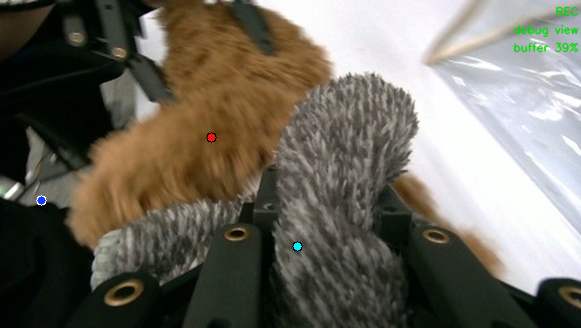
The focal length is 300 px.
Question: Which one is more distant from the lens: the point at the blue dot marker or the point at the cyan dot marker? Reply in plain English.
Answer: the point at the blue dot marker

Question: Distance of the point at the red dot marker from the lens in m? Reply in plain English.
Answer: Its depth is about 0.149 m.

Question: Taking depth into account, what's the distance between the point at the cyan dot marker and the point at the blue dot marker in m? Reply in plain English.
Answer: Around 1.423 m.

